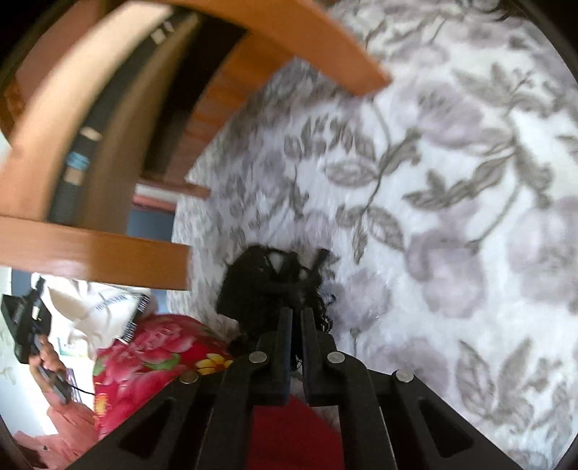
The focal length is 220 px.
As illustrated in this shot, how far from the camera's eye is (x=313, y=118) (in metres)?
0.202

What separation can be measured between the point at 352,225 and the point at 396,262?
43 mm

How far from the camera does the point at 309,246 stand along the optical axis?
18.6 cm

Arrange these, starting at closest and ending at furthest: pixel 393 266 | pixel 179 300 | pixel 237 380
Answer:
pixel 237 380
pixel 393 266
pixel 179 300

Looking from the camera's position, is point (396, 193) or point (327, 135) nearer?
point (396, 193)

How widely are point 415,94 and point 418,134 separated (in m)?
0.037

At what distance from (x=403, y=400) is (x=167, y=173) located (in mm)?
477

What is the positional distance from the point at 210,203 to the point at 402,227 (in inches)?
15.46

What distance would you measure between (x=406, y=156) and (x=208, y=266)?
1.149 ft

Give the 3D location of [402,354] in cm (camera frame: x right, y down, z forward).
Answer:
(6.6, 6.1, 11.3)

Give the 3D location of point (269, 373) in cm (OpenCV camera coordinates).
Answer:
(-0.9, 4.7, 7.8)

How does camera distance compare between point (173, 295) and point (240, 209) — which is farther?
point (173, 295)

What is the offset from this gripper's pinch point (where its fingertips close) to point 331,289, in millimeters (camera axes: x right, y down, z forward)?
(27, -11, 35)

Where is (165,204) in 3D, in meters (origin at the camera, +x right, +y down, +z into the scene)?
(-1.068, -0.420, 1.600)

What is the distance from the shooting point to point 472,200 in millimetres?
90

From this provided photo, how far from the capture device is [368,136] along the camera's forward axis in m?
0.146

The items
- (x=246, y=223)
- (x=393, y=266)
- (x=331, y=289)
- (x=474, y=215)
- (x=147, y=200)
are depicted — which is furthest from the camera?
(x=147, y=200)

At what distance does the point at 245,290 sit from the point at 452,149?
18.6 cm

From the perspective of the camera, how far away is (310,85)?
8.71 inches

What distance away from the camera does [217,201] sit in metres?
0.387

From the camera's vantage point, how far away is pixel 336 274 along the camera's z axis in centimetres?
16.1

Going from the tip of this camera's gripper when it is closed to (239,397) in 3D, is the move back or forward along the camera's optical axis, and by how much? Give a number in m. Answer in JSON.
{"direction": "back", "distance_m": 0.071}

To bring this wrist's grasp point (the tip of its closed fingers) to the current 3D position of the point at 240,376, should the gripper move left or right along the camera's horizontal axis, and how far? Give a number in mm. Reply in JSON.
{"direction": "left", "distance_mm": 20}

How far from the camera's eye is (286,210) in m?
0.216

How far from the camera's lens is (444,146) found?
0.104 metres

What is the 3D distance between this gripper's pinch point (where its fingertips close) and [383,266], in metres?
0.063
